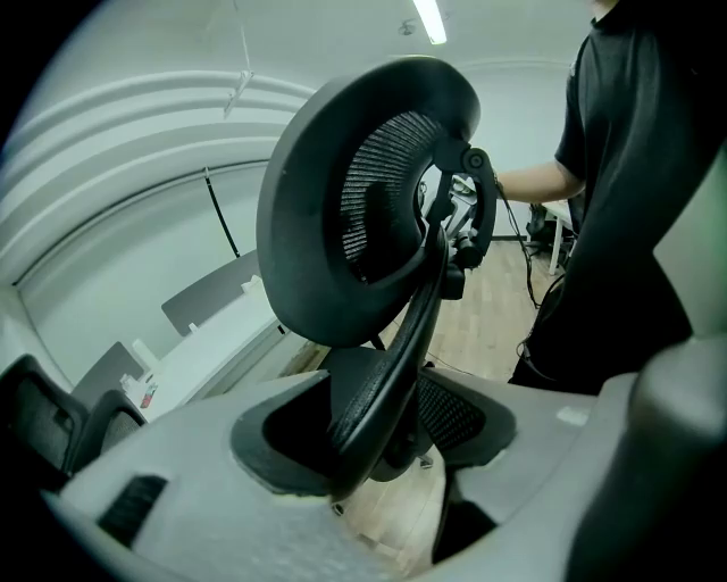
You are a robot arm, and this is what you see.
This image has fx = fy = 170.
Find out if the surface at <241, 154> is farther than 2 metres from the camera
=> No.
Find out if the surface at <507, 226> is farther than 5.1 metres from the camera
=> No.
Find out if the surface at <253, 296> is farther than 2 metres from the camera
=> No.
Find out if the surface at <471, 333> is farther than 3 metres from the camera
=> No.
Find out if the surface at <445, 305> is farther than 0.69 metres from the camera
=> Yes.
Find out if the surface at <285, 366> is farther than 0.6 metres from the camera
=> Yes.
